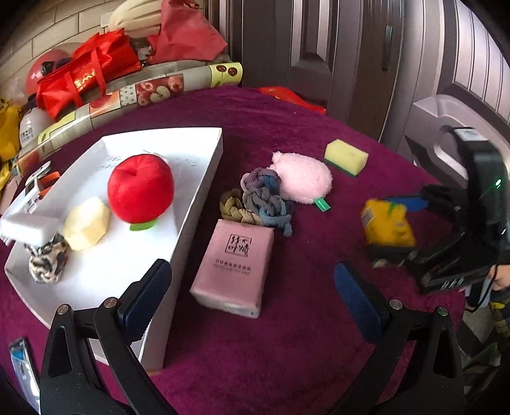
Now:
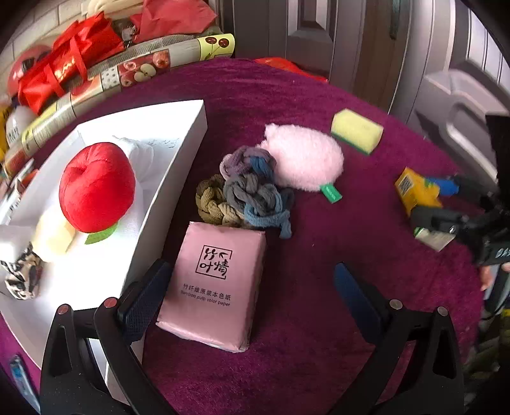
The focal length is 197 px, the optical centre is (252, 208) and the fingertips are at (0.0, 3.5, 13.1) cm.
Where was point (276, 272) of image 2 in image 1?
[281, 259]
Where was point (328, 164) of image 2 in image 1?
[320, 183]
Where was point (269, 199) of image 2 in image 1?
[277, 205]
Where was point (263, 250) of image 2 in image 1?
[272, 242]
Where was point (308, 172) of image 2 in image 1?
[304, 188]
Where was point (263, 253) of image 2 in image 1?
[272, 244]
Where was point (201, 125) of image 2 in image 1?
[220, 149]
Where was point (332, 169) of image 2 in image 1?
[323, 187]
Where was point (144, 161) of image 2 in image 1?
[174, 173]
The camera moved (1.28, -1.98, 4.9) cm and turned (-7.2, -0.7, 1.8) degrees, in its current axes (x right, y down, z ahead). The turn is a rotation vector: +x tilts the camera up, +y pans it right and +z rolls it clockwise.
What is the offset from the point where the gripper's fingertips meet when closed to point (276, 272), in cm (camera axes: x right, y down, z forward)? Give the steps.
Match in image 1: (281, 259)
Lens distortion: small
With the camera's turn undone = (281, 259) rotated by (7.2, 0.7, -1.8) degrees = (284, 232)
Shift in y = 232 - 272 = -40 px
Pixels from centre = 232 - 208 = 24 px
Depth = (focal length · move down - pixels from centre · move ahead) / shift = (197 · (-1.98) - 24 · 4.9) / (-40) = (-390.06 - 117.6) / (-40) = -507.66 / (-40) = 12.7 cm
Right of the camera ≈ 1.7 cm
Down from the camera ≈ 4.3 cm
From the fingertips = (right, down, depth) - fingertips = (1.7, 4.3, 12.7) - (0.0, 3.5, 13.1) = (1.7, 0.8, -0.4) cm
Would the fingertips close on that exact spot? yes
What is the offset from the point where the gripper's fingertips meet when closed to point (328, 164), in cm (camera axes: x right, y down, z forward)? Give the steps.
Match in image 1: (320, 183)
Lens distortion: too large to triangulate
Depth by eye ≈ 14.5 cm
Right of the camera ≈ 6.1 cm
Down from the camera ≈ -3.5 cm
From the fingertips = (right, down, depth) - fingertips = (6.1, -3.5, 14.5) - (0.0, 3.5, 13.1) = (6.1, -7.0, 1.4) cm
Would the fingertips close on that exact spot? no
